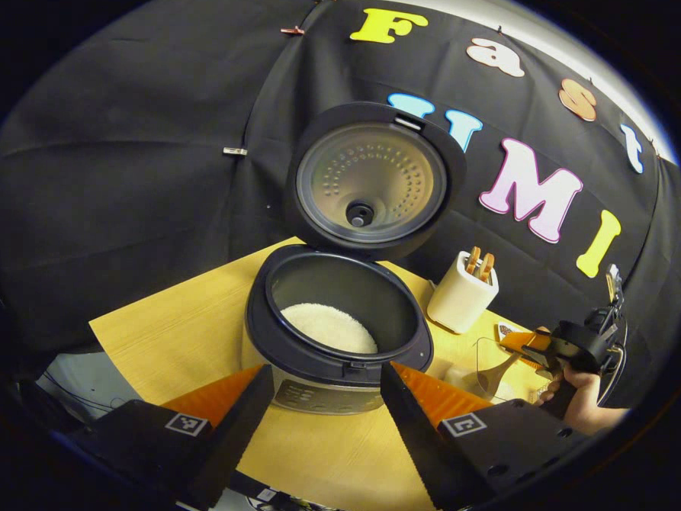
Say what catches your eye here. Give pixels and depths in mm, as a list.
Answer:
- rice cooker (339, 335): 357 mm

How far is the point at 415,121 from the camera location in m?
0.233

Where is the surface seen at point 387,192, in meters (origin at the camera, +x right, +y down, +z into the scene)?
(0.068, -0.101, 0.332)

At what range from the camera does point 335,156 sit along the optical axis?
11.44 inches

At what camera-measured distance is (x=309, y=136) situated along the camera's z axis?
25.4cm

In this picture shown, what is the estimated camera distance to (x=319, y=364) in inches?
7.84

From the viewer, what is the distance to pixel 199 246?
875mm

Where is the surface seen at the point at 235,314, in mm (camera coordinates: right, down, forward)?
(-189, 122, 400)

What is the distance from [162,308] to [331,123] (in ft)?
1.384

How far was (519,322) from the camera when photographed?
2.502 ft

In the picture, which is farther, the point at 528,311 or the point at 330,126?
the point at 528,311

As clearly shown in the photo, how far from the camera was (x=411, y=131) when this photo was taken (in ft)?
0.804

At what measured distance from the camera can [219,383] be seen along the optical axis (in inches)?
4.06

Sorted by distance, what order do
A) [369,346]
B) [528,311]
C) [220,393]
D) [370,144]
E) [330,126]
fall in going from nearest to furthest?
[220,393] → [330,126] → [370,144] → [369,346] → [528,311]

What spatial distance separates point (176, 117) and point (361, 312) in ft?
2.677

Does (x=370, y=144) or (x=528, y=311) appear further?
(x=528, y=311)

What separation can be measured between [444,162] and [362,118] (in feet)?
0.392

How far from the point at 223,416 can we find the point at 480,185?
878mm
